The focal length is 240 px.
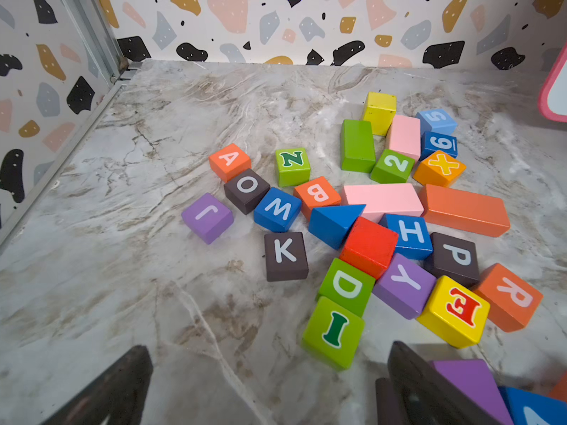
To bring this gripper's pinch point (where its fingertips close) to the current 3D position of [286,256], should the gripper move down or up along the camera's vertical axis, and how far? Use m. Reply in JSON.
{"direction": "up", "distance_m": 0.024}

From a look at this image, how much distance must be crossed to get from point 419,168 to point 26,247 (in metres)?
0.343

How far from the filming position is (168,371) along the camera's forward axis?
0.138 meters

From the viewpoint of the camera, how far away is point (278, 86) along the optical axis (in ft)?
1.086

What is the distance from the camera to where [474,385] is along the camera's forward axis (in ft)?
0.424

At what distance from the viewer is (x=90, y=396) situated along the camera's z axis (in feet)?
0.210

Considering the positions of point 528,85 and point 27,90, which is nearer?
point 27,90

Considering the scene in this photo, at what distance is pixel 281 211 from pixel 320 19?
1.022 ft

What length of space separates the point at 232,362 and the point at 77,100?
389 millimetres

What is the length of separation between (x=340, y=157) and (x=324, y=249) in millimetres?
105

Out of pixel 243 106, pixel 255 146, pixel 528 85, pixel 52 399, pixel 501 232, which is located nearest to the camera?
pixel 52 399

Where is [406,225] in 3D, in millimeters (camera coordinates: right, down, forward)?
(93, 9, 187)

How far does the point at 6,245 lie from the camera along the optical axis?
18.3cm

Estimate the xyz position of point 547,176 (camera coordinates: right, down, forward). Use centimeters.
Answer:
(25.1, -3.2, 24.4)

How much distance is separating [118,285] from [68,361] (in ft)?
0.158

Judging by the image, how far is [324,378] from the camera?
0.456 ft

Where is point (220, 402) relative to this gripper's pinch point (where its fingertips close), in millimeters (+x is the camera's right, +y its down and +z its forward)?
(-30, 48, 37)

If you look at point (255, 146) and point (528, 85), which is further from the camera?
point (528, 85)

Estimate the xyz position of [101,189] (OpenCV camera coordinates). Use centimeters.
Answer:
(-17.5, -2.0, 21.9)

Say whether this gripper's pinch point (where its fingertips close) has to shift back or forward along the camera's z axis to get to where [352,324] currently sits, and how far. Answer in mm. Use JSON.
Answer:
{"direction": "forward", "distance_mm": 47}

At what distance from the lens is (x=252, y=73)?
0.353 m

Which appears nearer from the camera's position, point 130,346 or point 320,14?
point 130,346

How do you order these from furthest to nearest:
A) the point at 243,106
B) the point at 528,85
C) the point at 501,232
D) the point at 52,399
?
the point at 528,85 > the point at 243,106 > the point at 501,232 > the point at 52,399

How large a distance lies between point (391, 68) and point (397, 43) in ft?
0.153

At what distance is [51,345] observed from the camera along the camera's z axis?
0.143 m

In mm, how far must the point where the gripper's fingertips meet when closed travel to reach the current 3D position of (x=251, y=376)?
60

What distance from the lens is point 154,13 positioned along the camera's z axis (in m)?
0.340
